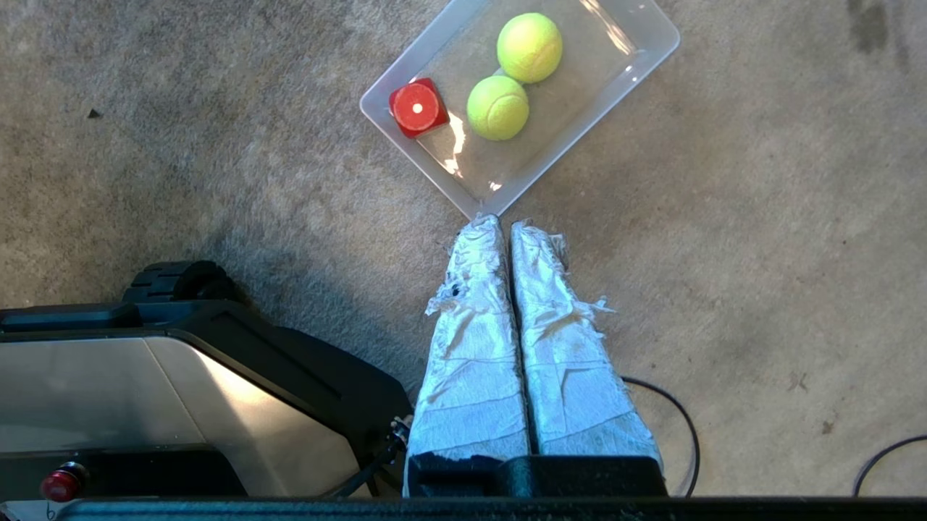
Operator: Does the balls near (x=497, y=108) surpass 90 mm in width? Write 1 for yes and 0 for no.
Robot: 0
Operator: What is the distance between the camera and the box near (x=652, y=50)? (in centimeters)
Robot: About 48.0 cm from the camera.
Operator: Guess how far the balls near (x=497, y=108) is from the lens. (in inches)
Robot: Looks like 18.2 in.
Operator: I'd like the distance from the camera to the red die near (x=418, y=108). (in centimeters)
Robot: 47.5 cm or so.
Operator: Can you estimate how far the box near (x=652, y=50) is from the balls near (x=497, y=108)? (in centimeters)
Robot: I get 17.5 cm.
